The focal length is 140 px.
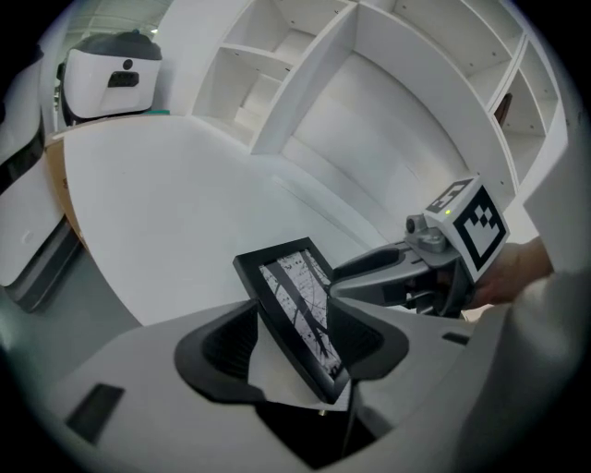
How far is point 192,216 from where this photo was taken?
13.4 centimetres

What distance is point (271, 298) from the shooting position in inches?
4.53

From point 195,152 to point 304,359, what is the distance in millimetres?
354

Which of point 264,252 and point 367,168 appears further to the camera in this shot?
point 367,168

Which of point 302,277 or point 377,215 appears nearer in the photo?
point 302,277

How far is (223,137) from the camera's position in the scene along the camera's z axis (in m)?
0.321

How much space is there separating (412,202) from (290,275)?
0.627 metres

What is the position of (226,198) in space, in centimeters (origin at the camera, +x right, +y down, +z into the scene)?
(-9.8, -5.2, 18.4)

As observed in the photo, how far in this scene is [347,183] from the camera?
1.694ft

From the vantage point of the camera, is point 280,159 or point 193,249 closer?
point 193,249

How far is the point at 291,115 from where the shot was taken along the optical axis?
1.183 feet

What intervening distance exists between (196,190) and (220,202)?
0.124 ft

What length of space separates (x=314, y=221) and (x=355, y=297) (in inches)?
7.08

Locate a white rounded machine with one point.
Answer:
[112,69]

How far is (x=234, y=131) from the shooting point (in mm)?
367

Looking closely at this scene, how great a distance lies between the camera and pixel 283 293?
12.5cm

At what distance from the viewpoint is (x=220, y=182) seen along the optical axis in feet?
0.648

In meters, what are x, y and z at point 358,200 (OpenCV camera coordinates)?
(0.262, -0.138, 0.536)
